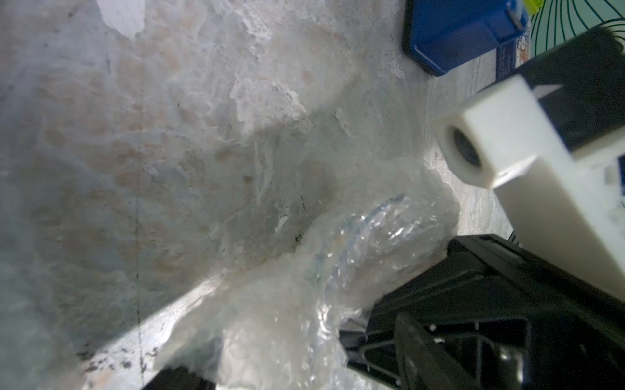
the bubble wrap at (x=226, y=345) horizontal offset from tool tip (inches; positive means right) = -1.2
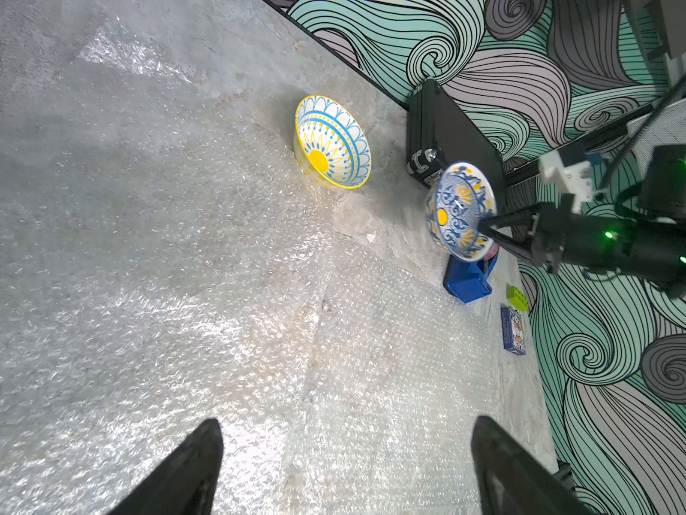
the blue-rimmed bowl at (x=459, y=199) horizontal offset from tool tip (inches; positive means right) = +6.2
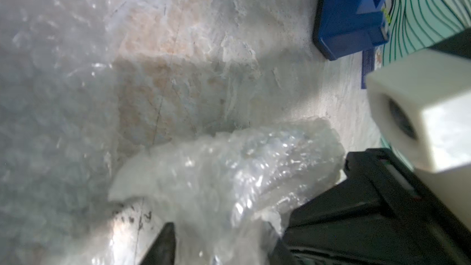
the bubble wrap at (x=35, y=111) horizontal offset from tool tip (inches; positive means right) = -3.2
